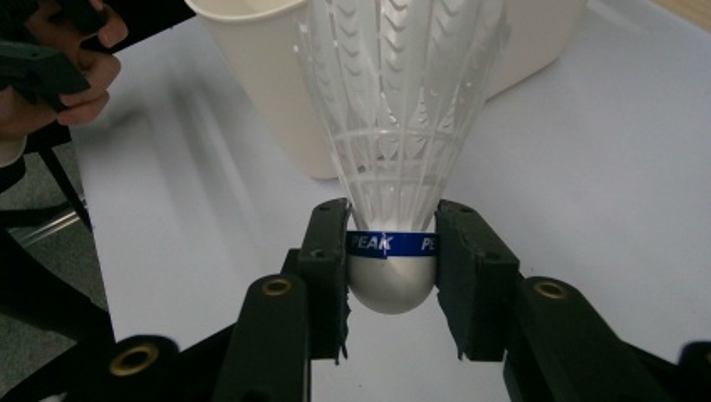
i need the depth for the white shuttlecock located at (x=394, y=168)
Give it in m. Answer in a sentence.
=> Looking through the camera, the white shuttlecock located at (x=394, y=168) is about 0.075 m away.
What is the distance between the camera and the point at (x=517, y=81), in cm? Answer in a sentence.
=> The range from the camera to the point at (x=517, y=81) is 28.2 cm.
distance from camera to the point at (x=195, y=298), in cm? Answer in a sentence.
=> Looking through the camera, the point at (x=195, y=298) is about 25.1 cm away.
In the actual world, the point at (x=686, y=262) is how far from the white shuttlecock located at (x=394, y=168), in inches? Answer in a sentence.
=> The real-world distance between the point at (x=686, y=262) and the white shuttlecock located at (x=394, y=168) is approximately 9.3 in.
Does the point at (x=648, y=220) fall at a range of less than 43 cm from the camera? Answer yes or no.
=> Yes
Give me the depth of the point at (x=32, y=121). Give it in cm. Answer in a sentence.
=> The camera is separated from the point at (x=32, y=121) by 28.1 cm.
